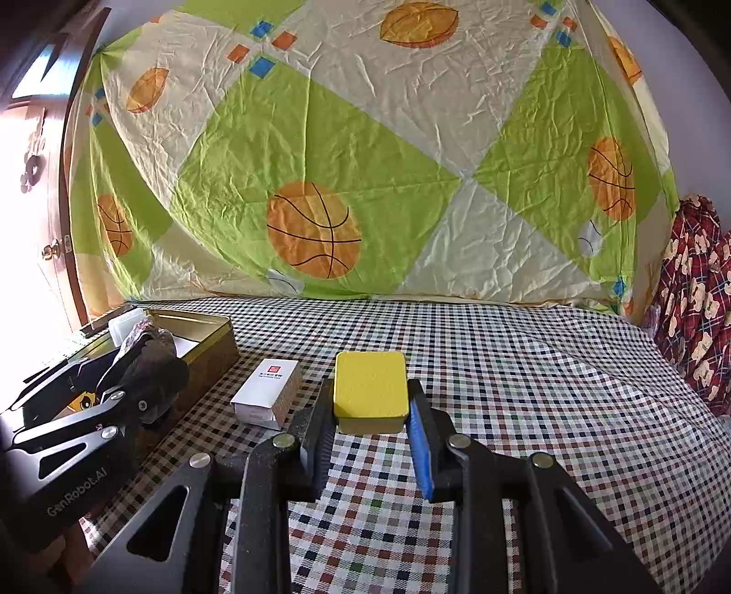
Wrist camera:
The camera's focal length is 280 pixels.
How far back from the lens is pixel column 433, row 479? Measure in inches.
2.6

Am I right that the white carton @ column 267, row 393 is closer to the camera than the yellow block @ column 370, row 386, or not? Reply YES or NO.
NO

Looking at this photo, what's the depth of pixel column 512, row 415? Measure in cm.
22.1

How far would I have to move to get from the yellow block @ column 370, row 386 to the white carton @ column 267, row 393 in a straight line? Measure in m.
0.152

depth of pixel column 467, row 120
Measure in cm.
33.0

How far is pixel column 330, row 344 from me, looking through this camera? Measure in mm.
354

